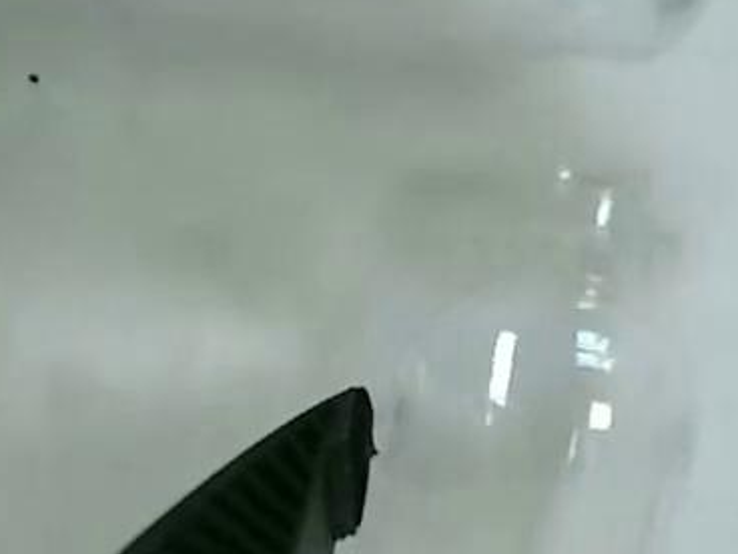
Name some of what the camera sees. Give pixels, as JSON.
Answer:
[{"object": "clear uncapped bottle", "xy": [524, 452]}]

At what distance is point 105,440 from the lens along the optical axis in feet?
0.511

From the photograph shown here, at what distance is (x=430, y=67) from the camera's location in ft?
0.462

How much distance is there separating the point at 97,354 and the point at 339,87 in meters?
0.059

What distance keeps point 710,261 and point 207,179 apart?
82 millimetres

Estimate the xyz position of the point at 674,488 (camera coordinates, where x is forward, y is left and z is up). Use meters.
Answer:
(0.160, -0.056, -0.039)

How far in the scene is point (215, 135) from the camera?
0.142 m

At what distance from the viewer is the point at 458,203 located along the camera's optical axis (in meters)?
0.147

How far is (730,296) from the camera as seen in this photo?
148 millimetres

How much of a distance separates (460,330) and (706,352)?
0.140 ft

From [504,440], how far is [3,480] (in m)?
0.087

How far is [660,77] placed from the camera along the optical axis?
0.139 m

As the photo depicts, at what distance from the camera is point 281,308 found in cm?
15.0

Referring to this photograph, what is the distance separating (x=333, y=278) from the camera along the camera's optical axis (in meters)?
0.150

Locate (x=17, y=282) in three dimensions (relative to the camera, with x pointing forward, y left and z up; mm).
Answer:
(149, 56, -1)
